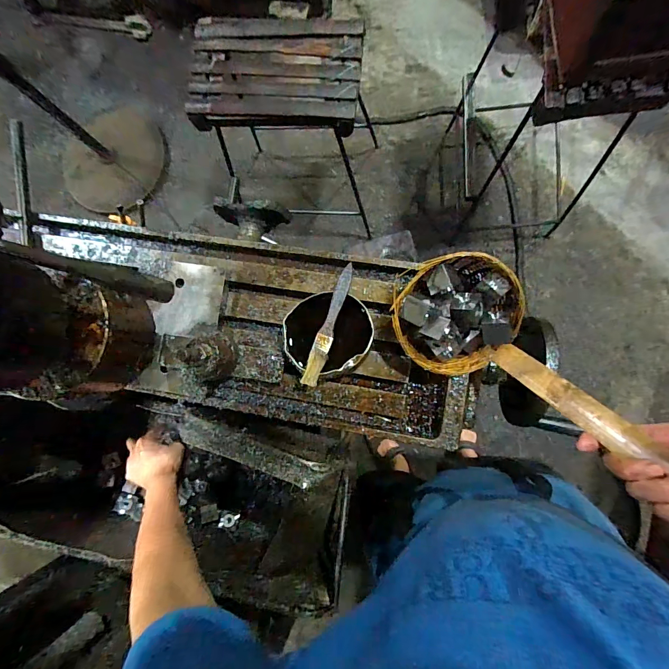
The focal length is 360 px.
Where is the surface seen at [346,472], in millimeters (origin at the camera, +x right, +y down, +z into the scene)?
(16, 197, 512)

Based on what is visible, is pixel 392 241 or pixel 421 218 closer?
pixel 392 241

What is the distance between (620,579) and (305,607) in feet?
1.167

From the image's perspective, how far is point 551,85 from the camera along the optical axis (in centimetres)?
68.5

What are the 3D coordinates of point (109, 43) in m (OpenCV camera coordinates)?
(-1.054, -1.361, 1.721)

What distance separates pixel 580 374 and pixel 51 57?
265.8cm

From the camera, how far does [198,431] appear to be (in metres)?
0.476

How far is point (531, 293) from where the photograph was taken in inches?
51.98

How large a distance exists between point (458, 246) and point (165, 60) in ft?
4.985

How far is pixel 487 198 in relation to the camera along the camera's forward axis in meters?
1.341

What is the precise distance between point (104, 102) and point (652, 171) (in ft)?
7.300

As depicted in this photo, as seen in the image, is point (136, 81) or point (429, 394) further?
point (136, 81)

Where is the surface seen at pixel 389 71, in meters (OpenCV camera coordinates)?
(0.219, -1.048, 1.471)

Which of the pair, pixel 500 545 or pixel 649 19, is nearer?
pixel 500 545

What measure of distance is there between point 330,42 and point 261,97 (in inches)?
7.79

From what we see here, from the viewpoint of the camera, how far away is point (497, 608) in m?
0.255

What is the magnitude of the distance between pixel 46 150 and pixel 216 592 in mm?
2168

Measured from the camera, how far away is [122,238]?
0.568 meters

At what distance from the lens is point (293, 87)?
2.853 feet

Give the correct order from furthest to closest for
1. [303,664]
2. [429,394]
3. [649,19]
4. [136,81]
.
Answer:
[136,81] → [649,19] → [429,394] → [303,664]

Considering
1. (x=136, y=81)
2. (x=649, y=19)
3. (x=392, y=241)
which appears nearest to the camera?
(x=649, y=19)

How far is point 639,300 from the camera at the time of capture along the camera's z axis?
1277 millimetres

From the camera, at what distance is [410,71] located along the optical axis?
146.0 centimetres
